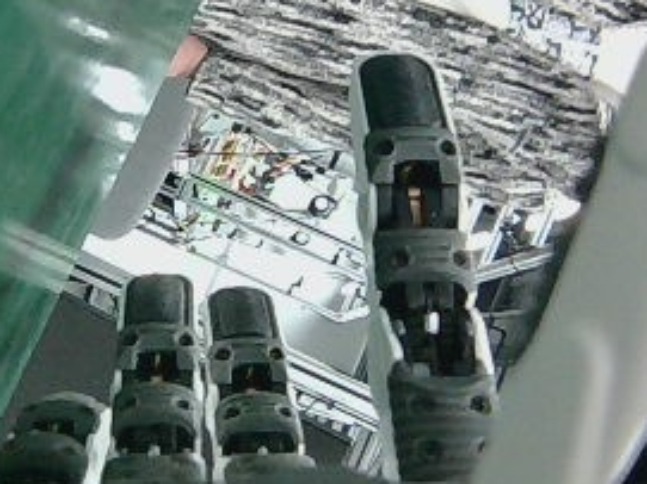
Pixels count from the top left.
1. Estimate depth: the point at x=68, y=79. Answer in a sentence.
The camera is 19.6 cm from the point at x=68, y=79.
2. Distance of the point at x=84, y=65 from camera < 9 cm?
no
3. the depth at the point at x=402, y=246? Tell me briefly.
Approximately 20.4 cm.
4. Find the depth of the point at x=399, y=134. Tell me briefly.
About 21.1 cm from the camera.
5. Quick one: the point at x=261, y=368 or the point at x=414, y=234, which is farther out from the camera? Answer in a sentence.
The point at x=261, y=368 is the farther one.
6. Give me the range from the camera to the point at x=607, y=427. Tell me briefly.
Around 7.2 cm.
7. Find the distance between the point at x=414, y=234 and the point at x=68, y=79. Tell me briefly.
Just about 6.8 cm.
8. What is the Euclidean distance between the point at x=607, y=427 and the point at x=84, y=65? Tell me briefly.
Around 15.7 cm.
